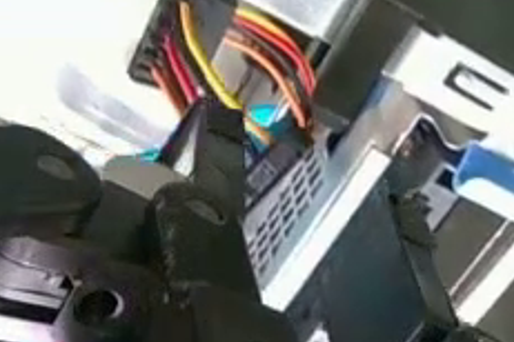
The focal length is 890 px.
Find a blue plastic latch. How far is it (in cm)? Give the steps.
Pixel: (492, 178)
Endpoints: (487, 206), (511, 159)
Size in the image = √((511 − 487)² + (206 − 159)²) = 53 px
Actual size ≈ 1.1 cm
Depth = focal length × actual size ÷ size in the image = 890 × 1.1 ÷ 53 = 18.5 cm
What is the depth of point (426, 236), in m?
0.148
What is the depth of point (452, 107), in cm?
16.5
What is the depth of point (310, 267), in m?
0.210
